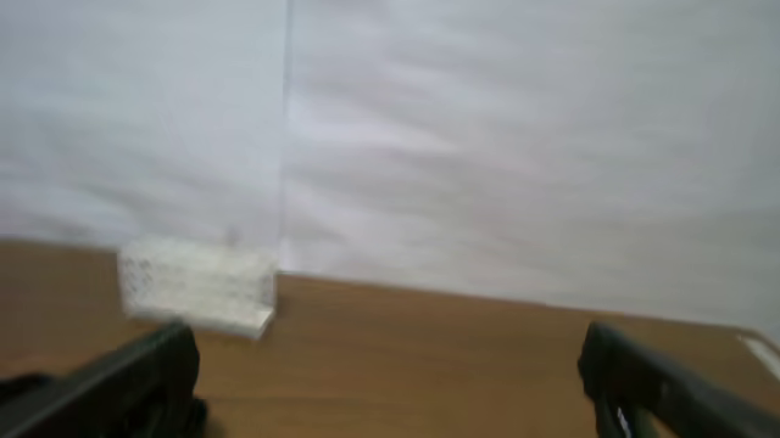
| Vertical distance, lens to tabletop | 12.0 inches |
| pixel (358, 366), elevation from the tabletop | 0.0 inches |
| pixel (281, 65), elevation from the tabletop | 12.9 inches |
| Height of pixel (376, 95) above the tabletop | 11.8 inches |
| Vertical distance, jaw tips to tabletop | 9.7 inches |
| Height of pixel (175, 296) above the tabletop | 1.7 inches |
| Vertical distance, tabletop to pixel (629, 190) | 8.0 inches |
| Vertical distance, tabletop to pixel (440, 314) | 0.0 inches |
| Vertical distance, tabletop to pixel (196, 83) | 11.5 inches |
